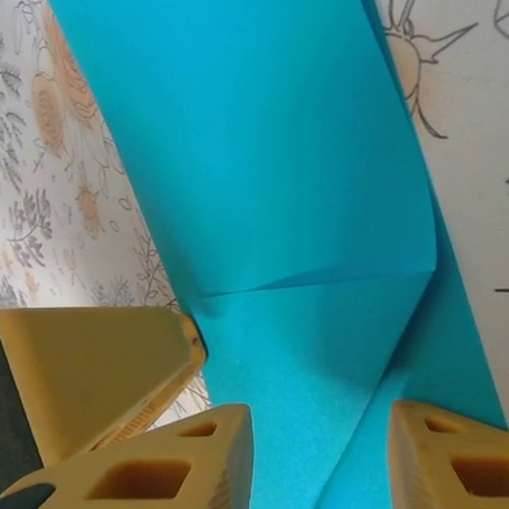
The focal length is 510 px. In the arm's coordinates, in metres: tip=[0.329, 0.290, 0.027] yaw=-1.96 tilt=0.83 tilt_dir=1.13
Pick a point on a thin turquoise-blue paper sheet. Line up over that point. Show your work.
Thin turquoise-blue paper sheet: at (229, 48)
Where the gripper would land: (358, 403)
Error right in the image ~ -0.035 m
Error up in the image ~ 0.064 m
Image right, in the arm's axes = (cos(yaw), sin(yaw)) = (cos(-1.96), sin(-1.96)) = (-0.379, -0.925)
Image up, in the arm's axes = (-sin(yaw), cos(yaw)) = (0.925, -0.379)
Move = error right * image right + error up * image up = -0.035 * (-0.379, -0.925) + 0.064 * (0.925, -0.379) = (0.072, 0.008) m
Goal = tip + move = (0.329, 0.290) + (0.072, 0.008) = (0.401, 0.298) m
Distance to move = sqrt(0.072**2 + 0.008**2) = 0.072 m
Lined up before the move (within 0.02 m)? 0.072 >= 0.02, so no
